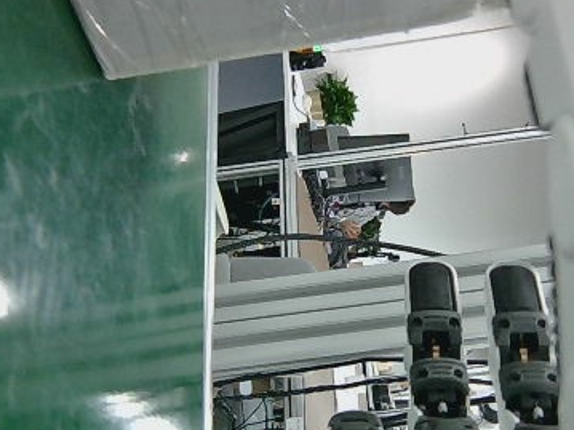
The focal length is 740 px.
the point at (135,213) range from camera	10.8 inches
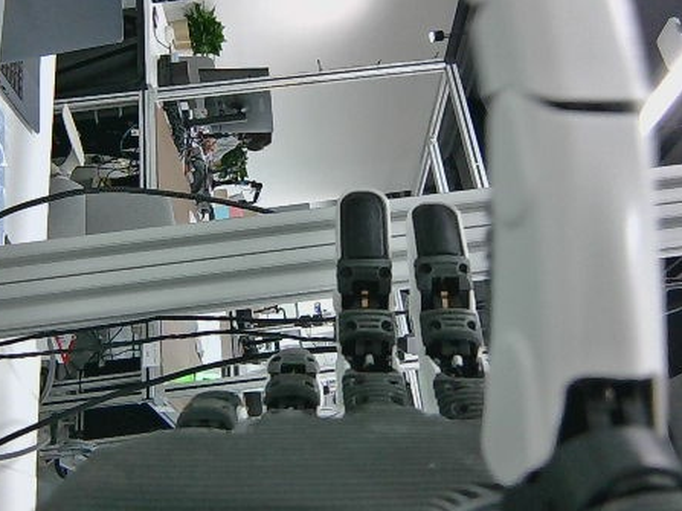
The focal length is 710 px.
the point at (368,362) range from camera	8.7 inches
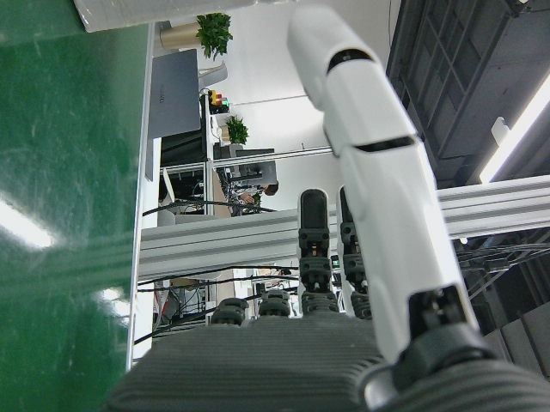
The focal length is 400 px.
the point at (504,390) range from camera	2.9 inches
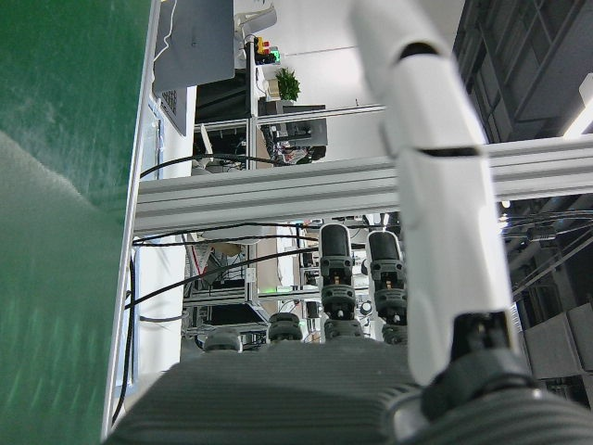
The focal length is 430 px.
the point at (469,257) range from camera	3.3 inches
